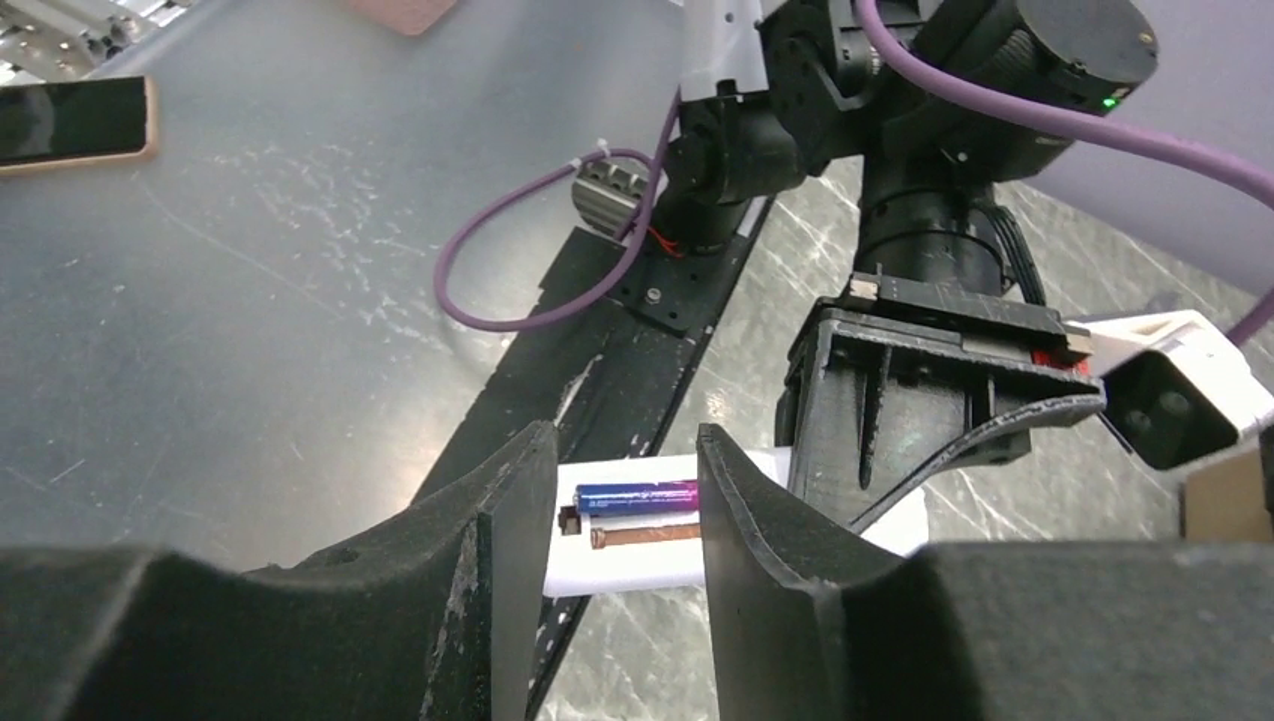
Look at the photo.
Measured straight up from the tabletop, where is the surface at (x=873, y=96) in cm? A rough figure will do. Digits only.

24

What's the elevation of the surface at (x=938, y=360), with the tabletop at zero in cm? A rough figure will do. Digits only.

24

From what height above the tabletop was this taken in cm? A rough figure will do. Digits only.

42

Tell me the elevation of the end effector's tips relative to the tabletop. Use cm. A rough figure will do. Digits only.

28

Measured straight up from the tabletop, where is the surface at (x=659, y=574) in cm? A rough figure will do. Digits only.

20

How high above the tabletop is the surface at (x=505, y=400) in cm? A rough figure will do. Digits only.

0

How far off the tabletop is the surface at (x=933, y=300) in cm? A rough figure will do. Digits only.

25

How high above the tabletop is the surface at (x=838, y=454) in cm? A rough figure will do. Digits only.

22

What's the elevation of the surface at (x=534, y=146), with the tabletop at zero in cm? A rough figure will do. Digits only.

0

